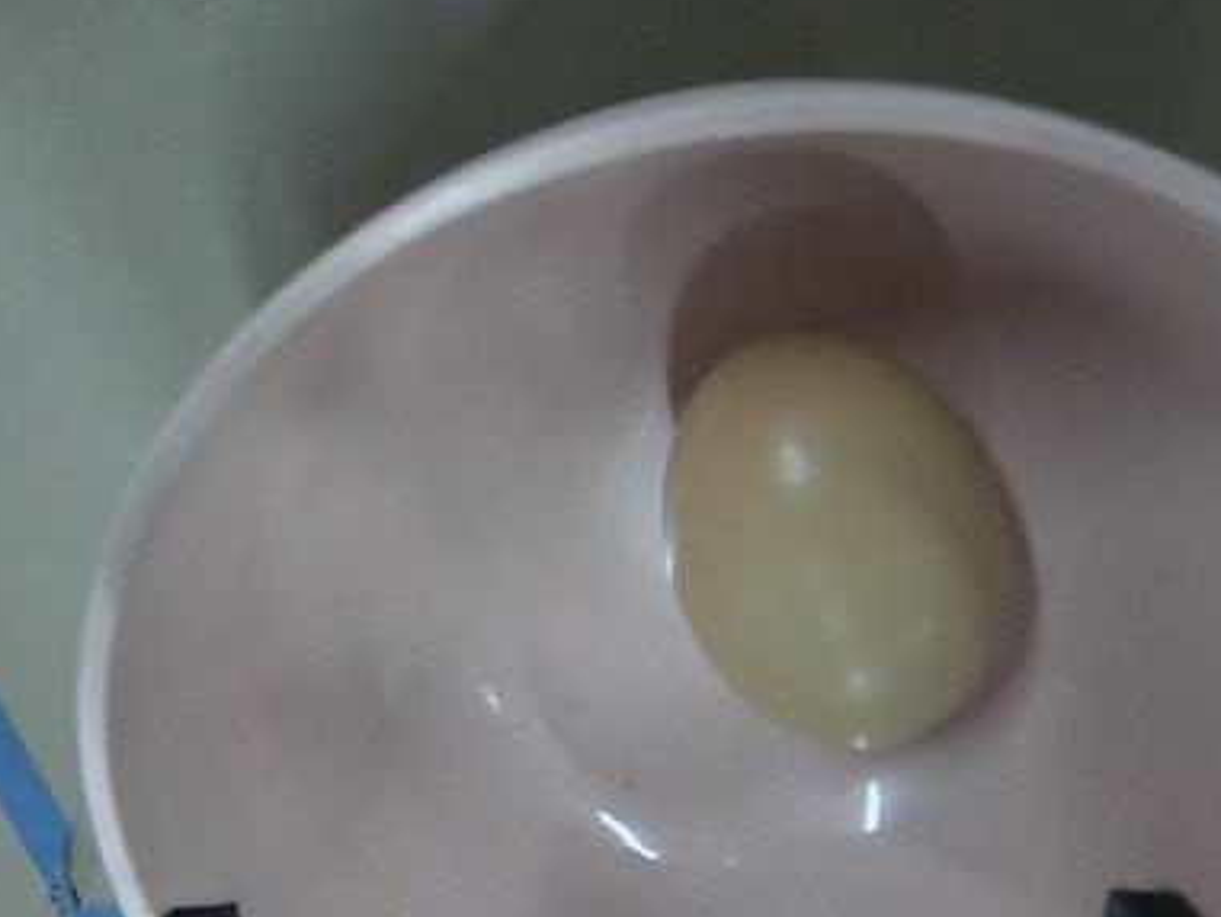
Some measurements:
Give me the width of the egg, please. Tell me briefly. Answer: The real width of the egg is roughly 4.4 cm.
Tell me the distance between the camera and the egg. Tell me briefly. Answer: Measured from the camera, the egg is 18.2 cm away.
